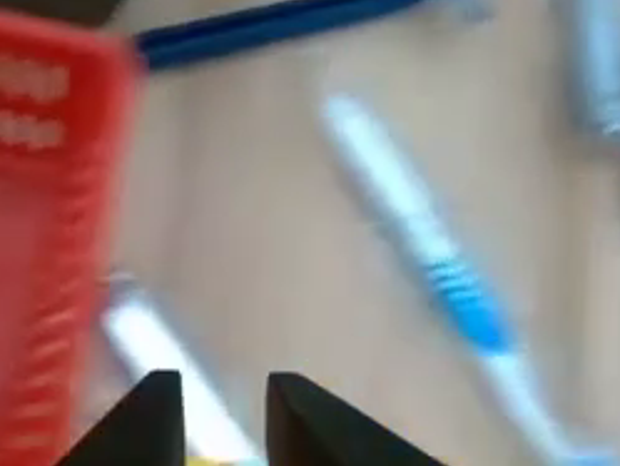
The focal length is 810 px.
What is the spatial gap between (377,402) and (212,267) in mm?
61

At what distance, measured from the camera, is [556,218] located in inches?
10.91

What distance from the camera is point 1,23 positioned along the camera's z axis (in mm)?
172

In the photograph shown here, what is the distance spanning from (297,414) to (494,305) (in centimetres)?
17.0

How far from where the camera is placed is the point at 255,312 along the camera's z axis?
23.4 centimetres

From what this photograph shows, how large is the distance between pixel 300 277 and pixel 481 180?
7.0 cm

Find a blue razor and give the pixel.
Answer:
(287, 18)

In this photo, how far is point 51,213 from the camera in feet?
0.72

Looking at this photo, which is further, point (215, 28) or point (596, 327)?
point (596, 327)

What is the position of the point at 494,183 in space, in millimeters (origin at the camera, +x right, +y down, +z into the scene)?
(56, -15, 273)

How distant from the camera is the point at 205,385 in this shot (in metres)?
0.22

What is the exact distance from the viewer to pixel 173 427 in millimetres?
86

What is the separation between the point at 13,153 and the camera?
219 millimetres

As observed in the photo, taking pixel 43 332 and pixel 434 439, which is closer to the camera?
pixel 43 332

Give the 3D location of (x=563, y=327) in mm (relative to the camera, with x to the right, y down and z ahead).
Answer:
(76, 30, 267)

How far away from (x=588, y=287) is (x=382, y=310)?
0.233 feet

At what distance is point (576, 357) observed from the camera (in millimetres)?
266

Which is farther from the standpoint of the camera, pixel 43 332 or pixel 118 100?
pixel 43 332
